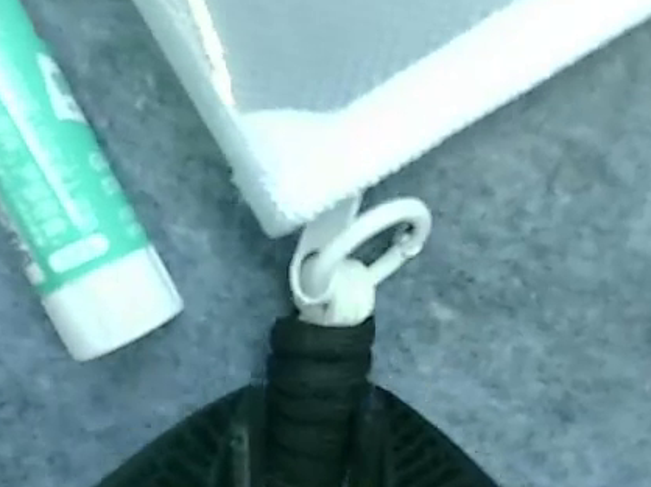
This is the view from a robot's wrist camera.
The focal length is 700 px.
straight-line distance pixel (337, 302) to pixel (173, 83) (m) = 0.045
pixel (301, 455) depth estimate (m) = 0.112
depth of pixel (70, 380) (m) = 0.127
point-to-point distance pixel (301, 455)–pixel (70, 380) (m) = 0.046
